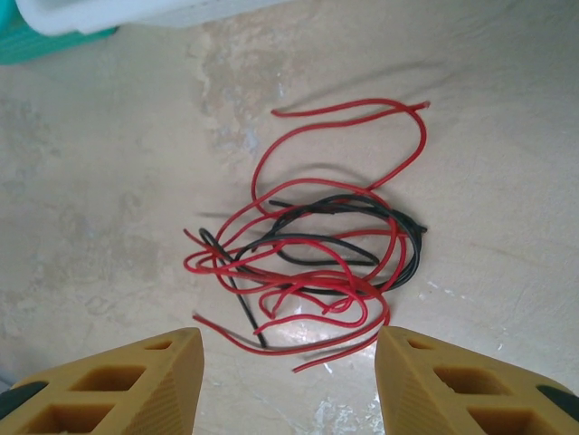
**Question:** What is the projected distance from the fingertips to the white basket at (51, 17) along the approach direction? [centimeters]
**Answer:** approx. 16.6 centimeters

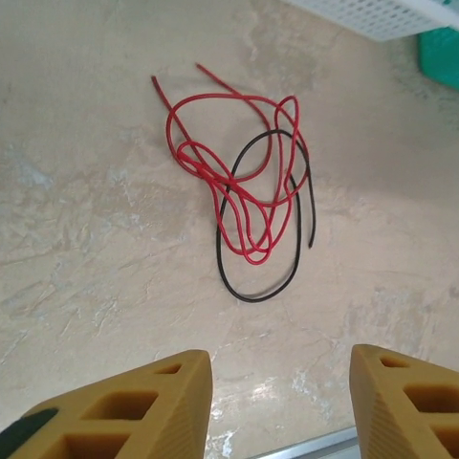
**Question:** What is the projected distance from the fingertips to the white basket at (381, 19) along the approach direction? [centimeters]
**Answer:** approx. 34.4 centimeters

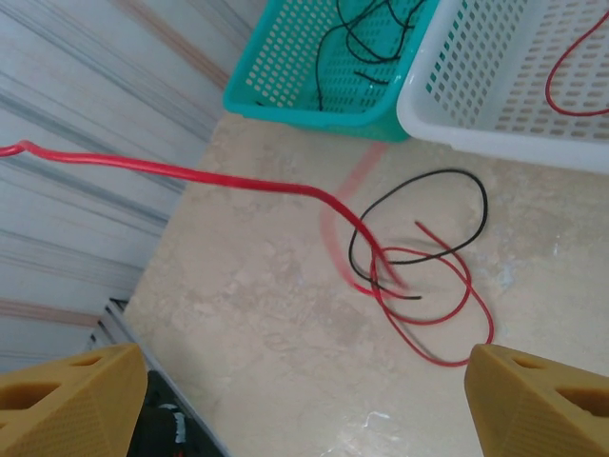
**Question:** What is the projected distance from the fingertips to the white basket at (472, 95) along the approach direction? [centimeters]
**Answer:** approx. 30.6 centimeters

